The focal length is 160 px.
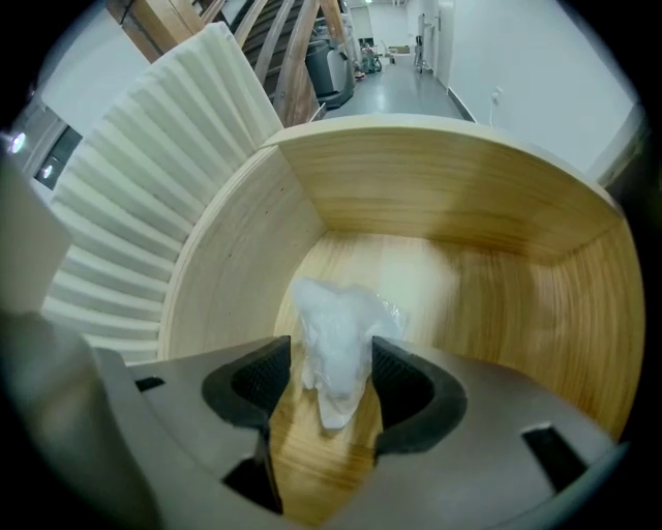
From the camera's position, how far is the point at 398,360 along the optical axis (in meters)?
0.062

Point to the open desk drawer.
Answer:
(464, 208)

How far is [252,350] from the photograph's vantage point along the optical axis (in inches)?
2.38

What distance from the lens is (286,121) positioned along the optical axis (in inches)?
30.25

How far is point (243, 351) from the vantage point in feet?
0.188
